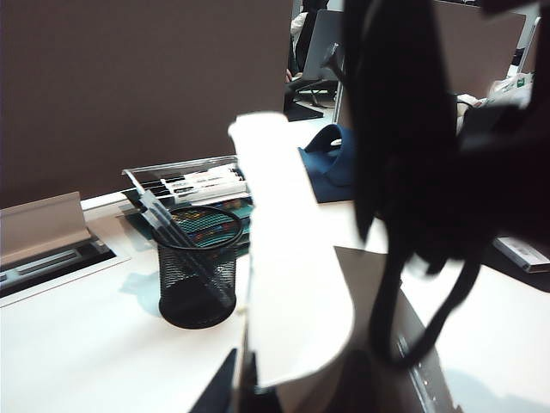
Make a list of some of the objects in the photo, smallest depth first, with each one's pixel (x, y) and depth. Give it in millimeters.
pen: [156, 215]; 386 mm
black mesh pen holder: [197, 283]; 395 mm
pen: [204, 181]; 550 mm
pen: [238, 187]; 552 mm
clear plastic tray: [206, 181]; 553 mm

